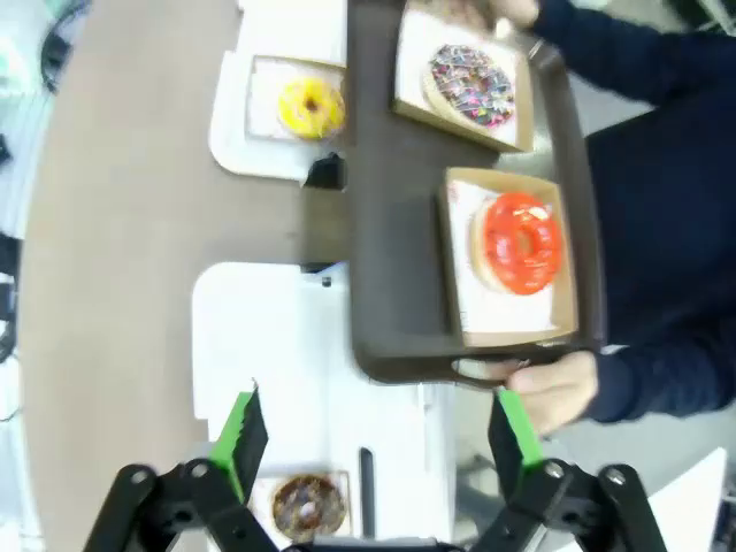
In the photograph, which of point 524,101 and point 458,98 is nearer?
point 458,98

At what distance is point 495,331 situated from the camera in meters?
0.328

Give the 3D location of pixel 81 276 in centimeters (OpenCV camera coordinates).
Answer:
(-34.8, -1.1, 41.8)

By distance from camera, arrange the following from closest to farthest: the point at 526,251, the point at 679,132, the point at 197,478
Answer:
the point at 197,478
the point at 526,251
the point at 679,132

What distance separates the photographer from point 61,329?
1.314 feet

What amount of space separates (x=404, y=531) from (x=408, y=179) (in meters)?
0.475

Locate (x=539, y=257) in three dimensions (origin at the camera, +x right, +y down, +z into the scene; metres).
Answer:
(0.139, -0.023, 0.320)

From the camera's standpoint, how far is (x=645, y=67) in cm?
42.2

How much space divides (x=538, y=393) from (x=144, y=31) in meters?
0.679

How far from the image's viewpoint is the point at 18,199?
49.9cm

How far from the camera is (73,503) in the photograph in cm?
37.0

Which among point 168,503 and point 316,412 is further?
point 316,412

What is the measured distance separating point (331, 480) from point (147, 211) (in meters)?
0.402

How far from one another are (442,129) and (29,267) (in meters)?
0.502

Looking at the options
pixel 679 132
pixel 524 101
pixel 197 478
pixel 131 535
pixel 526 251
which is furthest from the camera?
pixel 679 132

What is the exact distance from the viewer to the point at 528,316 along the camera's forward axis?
1.118ft

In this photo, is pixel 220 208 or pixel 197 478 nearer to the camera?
pixel 197 478

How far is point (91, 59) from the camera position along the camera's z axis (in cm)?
43.6

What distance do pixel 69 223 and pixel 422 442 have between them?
0.547 metres

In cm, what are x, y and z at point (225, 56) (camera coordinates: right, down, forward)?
(-19.5, -31.1, 48.4)

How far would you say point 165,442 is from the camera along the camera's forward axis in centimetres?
43.1

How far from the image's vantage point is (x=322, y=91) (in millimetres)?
524

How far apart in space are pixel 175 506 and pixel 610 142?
2.275ft
